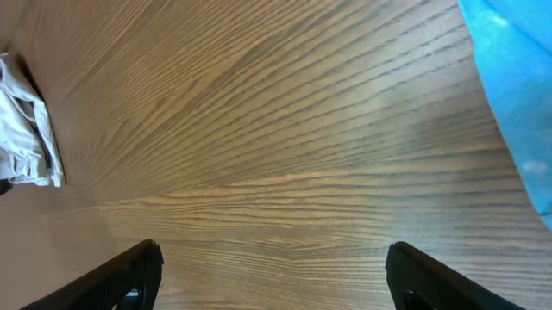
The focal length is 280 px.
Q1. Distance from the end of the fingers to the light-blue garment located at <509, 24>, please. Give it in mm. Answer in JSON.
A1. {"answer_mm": 169}

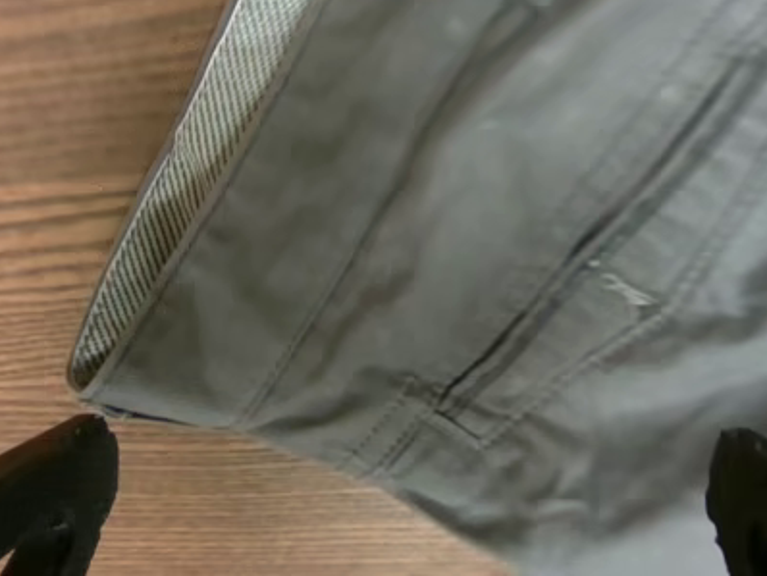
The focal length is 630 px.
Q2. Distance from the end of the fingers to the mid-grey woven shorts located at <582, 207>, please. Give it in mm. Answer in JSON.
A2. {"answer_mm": 93}

